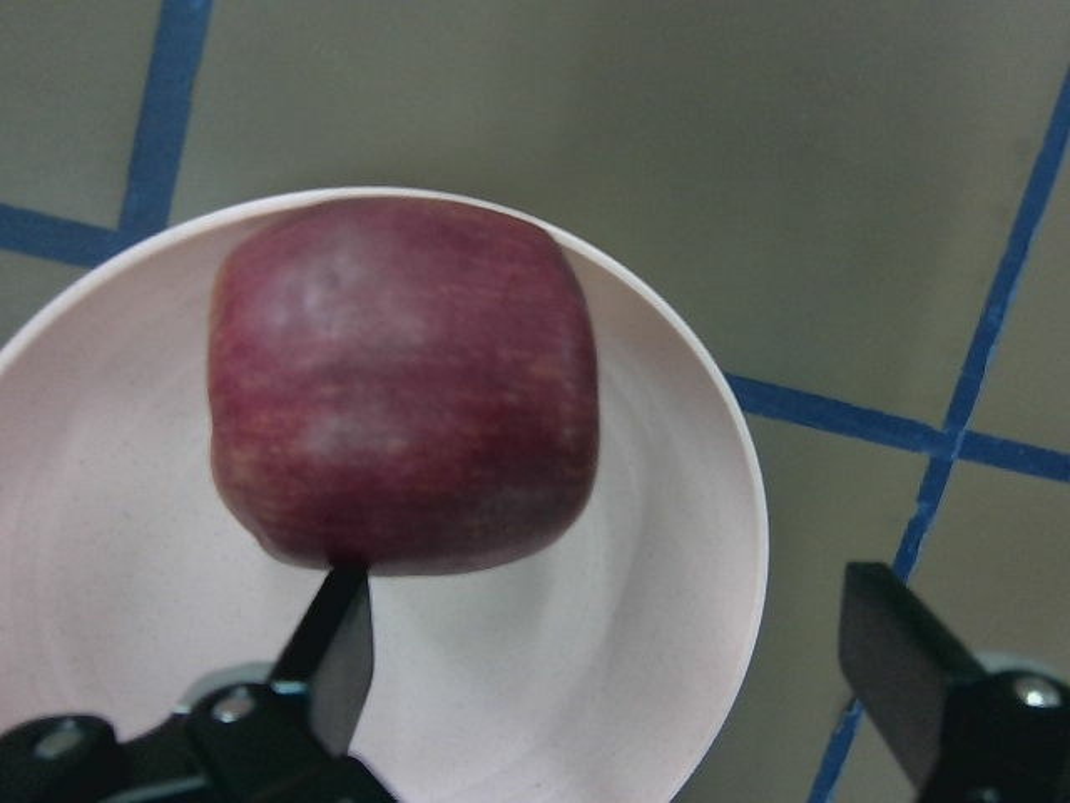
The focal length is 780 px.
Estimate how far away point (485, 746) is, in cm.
22.7
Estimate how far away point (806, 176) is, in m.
0.220
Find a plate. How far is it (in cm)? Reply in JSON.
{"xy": [570, 673], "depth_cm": 22.8}
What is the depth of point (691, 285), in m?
0.218
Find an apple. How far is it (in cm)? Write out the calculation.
Pixel: (403, 368)
Opposite edges: (208, 385), (596, 385)
Size in pixels = 596 - 208 = 388 px
True size ≈ 7.0 cm
Distance = focal length * true size / size in pixels = 780 * 7.0 / 388 = 14.1 cm
